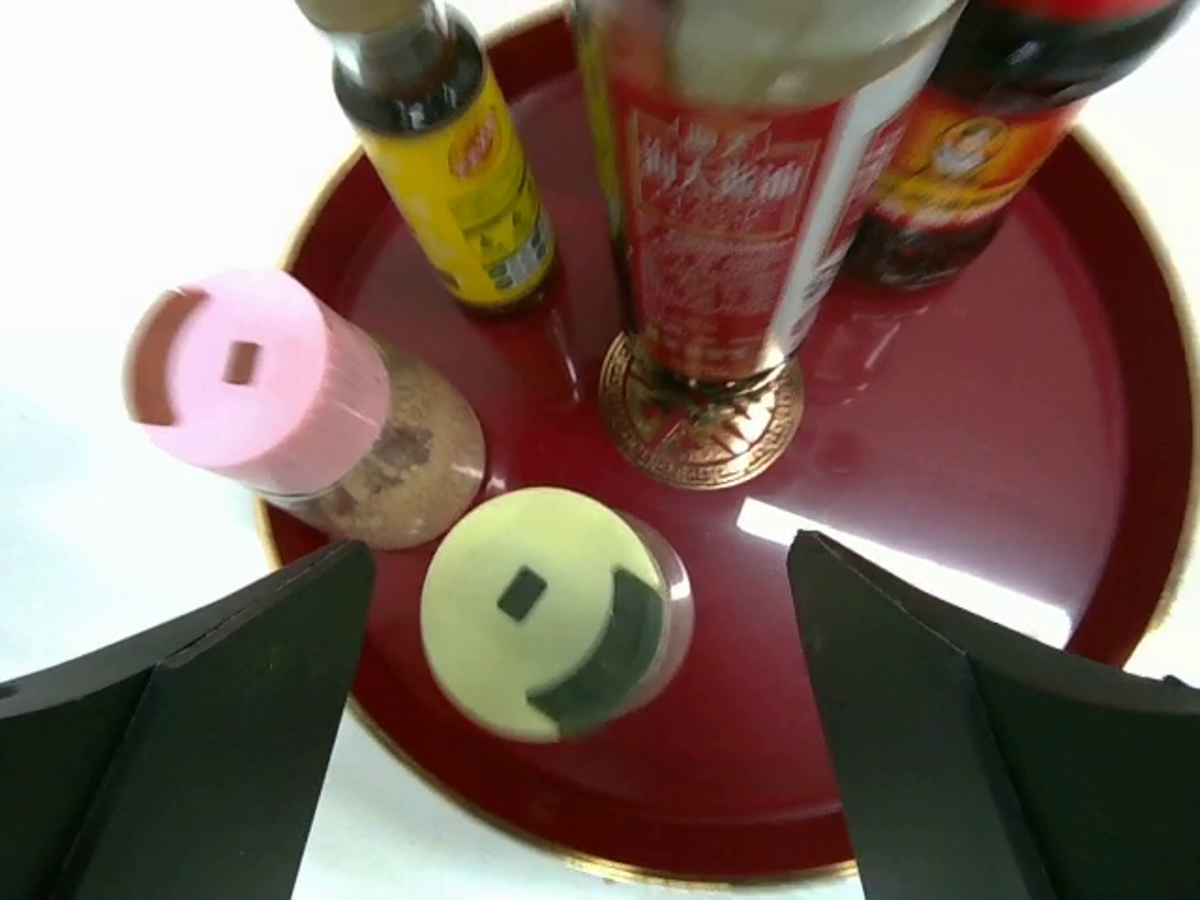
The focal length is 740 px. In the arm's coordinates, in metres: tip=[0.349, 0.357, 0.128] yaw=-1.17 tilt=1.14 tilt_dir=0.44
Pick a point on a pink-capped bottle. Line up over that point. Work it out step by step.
Pink-capped bottle: at (255, 385)
Spot straight below the gripper: (578, 552)
Offset right in the image ~ -0.068 m
Offset up in the image ~ 0.035 m
Image right, in the arm's axes = (cos(yaw), sin(yaw)) = (cos(-1.17), sin(-1.17)) = (0.390, -0.921)
Image up, in the arm's axes = (-sin(yaw), cos(yaw)) = (0.921, 0.390)
Move = offset right * image right + offset up * image up = -0.068 * (0.390, -0.921) + 0.035 * (0.921, 0.390) = (0.006, 0.076) m
Goal = tip + move = (0.349, 0.357) + (0.006, 0.076) = (0.355, 0.433) m
Distance to move = sqrt(0.006**2 + 0.076**2) = 0.076 m
Lined up before the move (within 0.02 m)? 0.076 >= 0.02, so no
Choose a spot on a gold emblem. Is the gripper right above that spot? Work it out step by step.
Gold emblem: at (694, 441)
Spot straight below the gripper: (578, 552)
Offset right in the image ~ 0.027 m
Offset up in the image ~ 0.051 m
Image right, in the arm's axes = (cos(yaw), sin(yaw)) = (cos(-1.17), sin(-1.17)) = (0.390, -0.921)
Image up, in the arm's axes = (-sin(yaw), cos(yaw)) = (0.921, 0.390)
Move = offset right * image right + offset up * image up = 0.027 * (0.390, -0.921) + 0.051 * (0.921, 0.390) = (0.058, -0.005) m
Goal = tip + move = (0.349, 0.357) + (0.058, -0.005) = (0.407, 0.352) m
Distance to move = sqrt(0.058**2 + (-0.005)**2) = 0.058 m
Lined up (within 0.02 m)? 0.058 >= 0.02, so no
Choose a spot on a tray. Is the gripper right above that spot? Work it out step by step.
Tray: at (994, 439)
Spot straight below the gripper: (578, 552)
Offset right in the image ~ 0.127 m
Offset up in the image ~ 0.048 m
Image right, in the arm's axes = (cos(yaw), sin(yaw)) = (cos(-1.17), sin(-1.17)) = (0.390, -0.921)
Image up, in the arm's axes = (-sin(yaw), cos(yaw)) = (0.921, 0.390)
Move = offset right * image right + offset up * image up = 0.127 * (0.390, -0.921) + 0.048 * (0.921, 0.390) = (0.094, -0.098) m
Goal = tip + move = (0.349, 0.357) + (0.094, -0.098) = (0.443, 0.259) m
Distance to move = sqrt(0.094**2 + (-0.098)**2) = 0.136 m
Lined up (within 0.02 m)? 0.136 >= 0.02, so no
